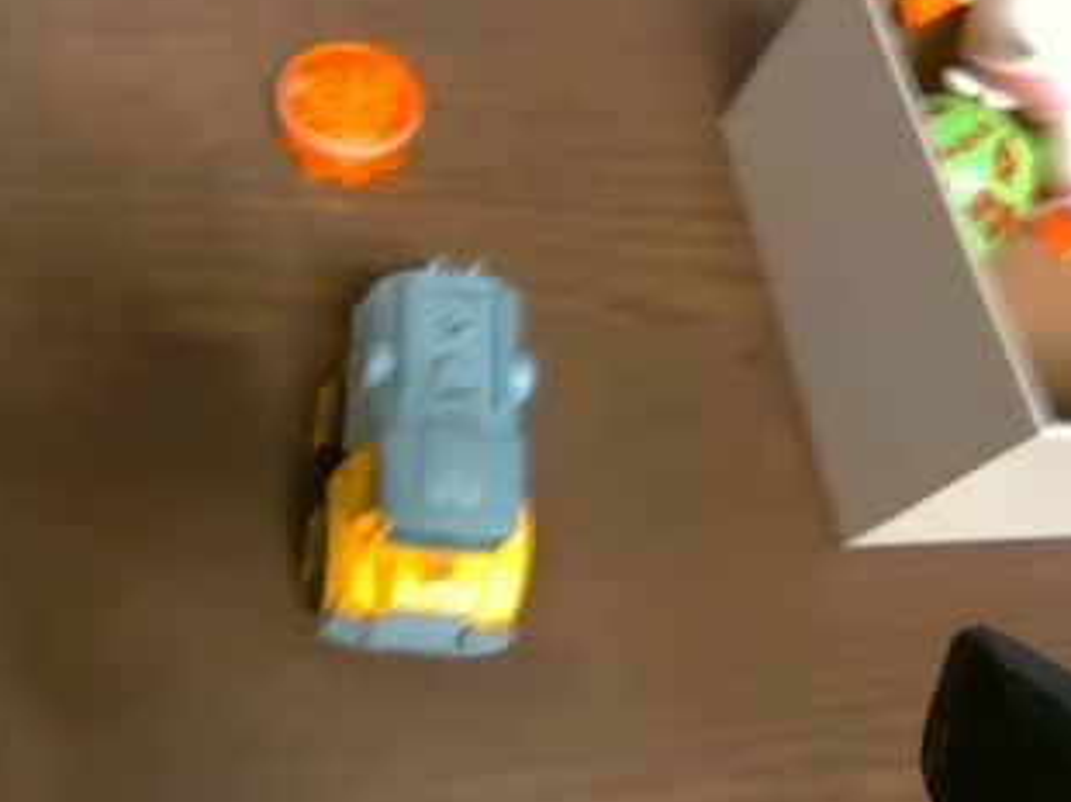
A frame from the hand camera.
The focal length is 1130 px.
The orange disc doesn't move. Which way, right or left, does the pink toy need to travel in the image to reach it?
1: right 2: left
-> 2
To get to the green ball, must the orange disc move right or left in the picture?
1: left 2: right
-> 2
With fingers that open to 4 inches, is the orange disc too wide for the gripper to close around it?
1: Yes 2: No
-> 2
